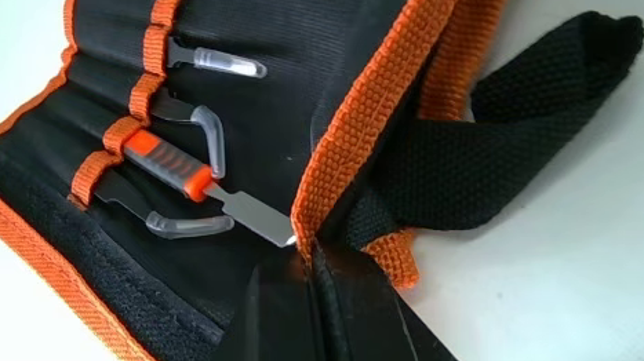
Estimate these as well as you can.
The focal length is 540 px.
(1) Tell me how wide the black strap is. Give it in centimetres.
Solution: 2.0 centimeters
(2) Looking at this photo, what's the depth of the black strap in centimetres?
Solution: 9.7 centimeters
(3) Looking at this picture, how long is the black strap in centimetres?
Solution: 5.7 centimeters
